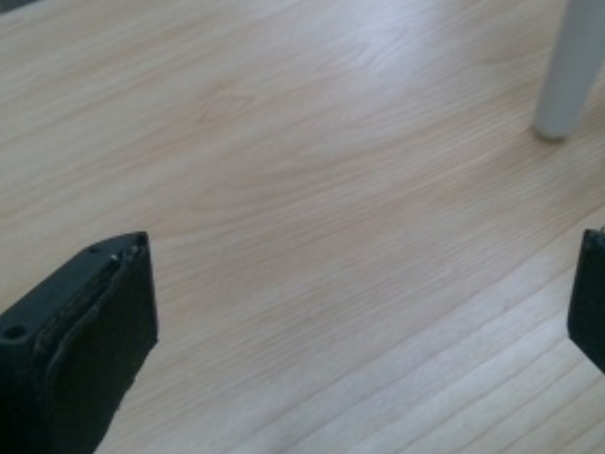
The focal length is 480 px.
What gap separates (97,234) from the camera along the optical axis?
219 mm

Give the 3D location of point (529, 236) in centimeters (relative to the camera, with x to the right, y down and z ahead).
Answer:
(9.2, 0.4, 19.1)

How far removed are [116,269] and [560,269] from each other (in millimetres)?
166

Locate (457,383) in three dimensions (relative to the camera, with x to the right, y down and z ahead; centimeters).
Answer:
(5.4, 5.4, 16.4)

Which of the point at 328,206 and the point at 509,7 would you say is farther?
the point at 509,7

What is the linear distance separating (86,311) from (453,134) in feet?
0.637

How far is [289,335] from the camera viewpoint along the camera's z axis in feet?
0.594

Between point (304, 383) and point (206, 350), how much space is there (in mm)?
40

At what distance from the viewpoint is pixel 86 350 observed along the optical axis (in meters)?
0.070

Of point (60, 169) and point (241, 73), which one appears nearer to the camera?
point (60, 169)

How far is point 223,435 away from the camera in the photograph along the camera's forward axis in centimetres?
16.4

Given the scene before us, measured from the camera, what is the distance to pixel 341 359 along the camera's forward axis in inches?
6.84

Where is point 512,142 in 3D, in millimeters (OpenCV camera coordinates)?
(97, -39, 218)

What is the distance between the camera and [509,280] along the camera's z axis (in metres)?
0.182

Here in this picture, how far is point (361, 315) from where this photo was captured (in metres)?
0.182

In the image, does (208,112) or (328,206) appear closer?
(328,206)

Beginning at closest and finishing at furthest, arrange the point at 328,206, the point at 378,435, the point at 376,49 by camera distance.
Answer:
the point at 378,435, the point at 328,206, the point at 376,49

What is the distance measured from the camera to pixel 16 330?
2.45 inches

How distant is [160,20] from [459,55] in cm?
18.9

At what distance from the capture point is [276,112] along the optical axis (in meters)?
0.247

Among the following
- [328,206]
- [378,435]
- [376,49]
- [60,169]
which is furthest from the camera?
[376,49]

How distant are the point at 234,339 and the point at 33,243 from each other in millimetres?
111

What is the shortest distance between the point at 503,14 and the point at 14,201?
0.283m
